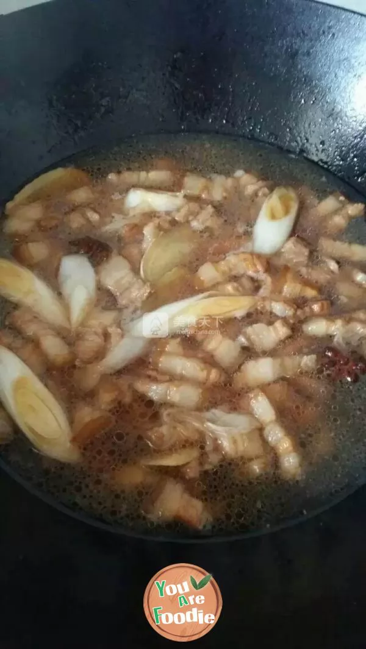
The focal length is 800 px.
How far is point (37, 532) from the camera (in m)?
0.325
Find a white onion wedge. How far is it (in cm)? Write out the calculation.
Position in the image: (190, 314)
Edges: (128, 328), (257, 298)
Size in the image = sqrt((257 - 128)^2 + (328 - 298)^2) = 132 px
Real size ≈ 6.5 cm
Depth = focal length * real size / size in the image = 800 * 6.5 / 132 = 39.4 cm
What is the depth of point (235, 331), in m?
0.393
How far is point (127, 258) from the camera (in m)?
0.416
